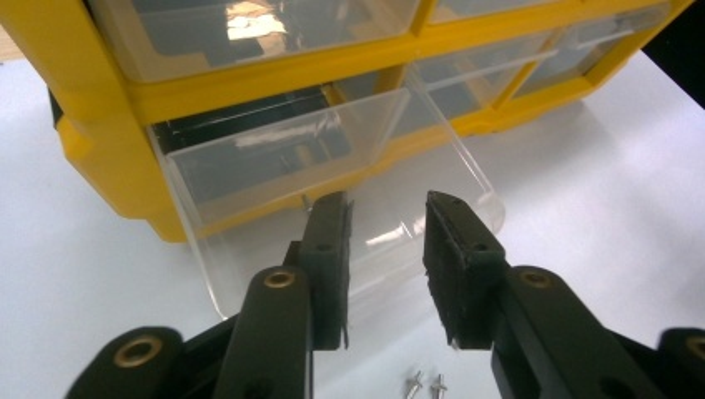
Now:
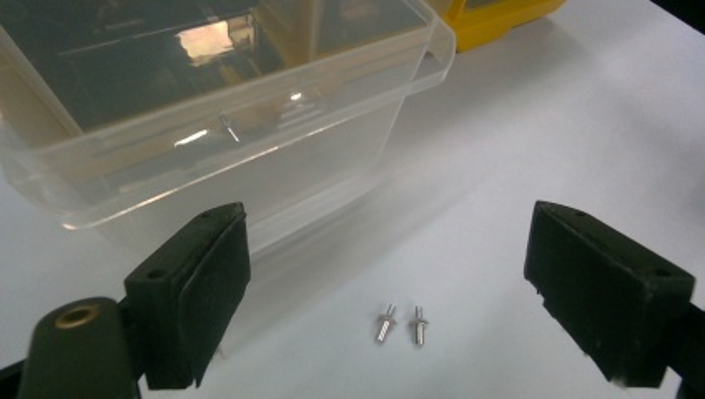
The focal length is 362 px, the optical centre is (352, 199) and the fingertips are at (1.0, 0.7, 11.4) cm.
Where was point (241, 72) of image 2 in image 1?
[317, 159]
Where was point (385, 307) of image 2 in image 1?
[414, 371]
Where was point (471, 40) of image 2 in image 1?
[509, 123]
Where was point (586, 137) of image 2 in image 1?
[597, 226]
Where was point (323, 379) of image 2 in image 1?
out of view
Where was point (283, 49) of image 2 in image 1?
[351, 136]
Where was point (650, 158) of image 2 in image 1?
[652, 251]
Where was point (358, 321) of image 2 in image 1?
[392, 381]
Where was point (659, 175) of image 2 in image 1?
[657, 268]
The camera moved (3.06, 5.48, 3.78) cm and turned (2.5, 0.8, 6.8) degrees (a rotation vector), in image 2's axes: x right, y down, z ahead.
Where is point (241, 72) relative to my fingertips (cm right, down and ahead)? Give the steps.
Same point in image 1: (317, 159)
Lens distortion: small
With the camera's turn undone = (317, 159) rotated by (-2.5, -0.8, -6.8) degrees = (308, 180)
Disparity in y = 180 - 72 = 108 px
Pixels from centre = 180 - 199 = -19 px
Depth = (focal length * move down - pixels from centre * move ahead) / disparity = (362 * 5.48 - (-19) * 3.78) / 108 = (1983.76 - (-71.82)) / 108 = 2055.58 / 108 = 19.0 cm
Right of the camera = (x - centre x) * depth / focal length = (241 - 352) * 19.0 / 362 = -5.8 cm
Down from the camera = (y - centre y) * depth / focal length = (72 - 199) * 19.0 / 362 = -6.7 cm
Offset = (right, down, depth) - fingertips = (-5.8, -6.7, 19.0) - (1.0, 0.7, 11.4) = (-6.8, -7.4, 7.6) cm
Would closing now pinch that exact spot? no
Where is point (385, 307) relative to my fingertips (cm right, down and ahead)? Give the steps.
Same point in image 1: (414, 371)
Lens distortion: small
With the camera's turn undone = (414, 371) rotated by (-2.5, -0.8, -6.8) degrees = (431, 382)
Disparity in y = 382 - 307 = 75 px
Pixels from centre = 382 - 199 = 183 px
Depth = (focal length * move down - pixels from centre * move ahead) / disparity = (362 * 5.48 - 183 * 3.78) / 75 = (1983.76 - 691.74) / 75 = 1292.02 / 75 = 17.2 cm
Right of the camera = (x - centre x) * depth / focal length = (385 - 352) * 17.2 / 362 = 1.6 cm
Down from the camera = (y - centre y) * depth / focal length = (307 - 199) * 17.2 / 362 = 5.1 cm
Offset = (right, down, depth) - fingertips = (1.6, 5.1, 17.2) - (1.0, 0.7, 11.4) = (0.6, 4.4, 5.8) cm
Would closing now pinch that exact spot? no
